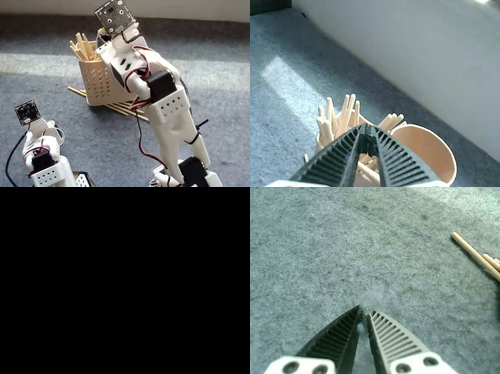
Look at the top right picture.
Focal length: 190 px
extra camera distance the spot at x=282, y=5 compared to the spot at x=451, y=67: 254 mm
3D dist the spot at x=315, y=75 to the spot at x=433, y=40: 303 mm
the spot at x=464, y=110 camera range: 425 mm
the spot at x=487, y=5 depth from viewpoint: 275 mm
Distance (the spot at x=464, y=110, the spot at x=487, y=5): 230 mm
distance the spot at x=282, y=5 to the spot at x=451, y=67: 590 mm
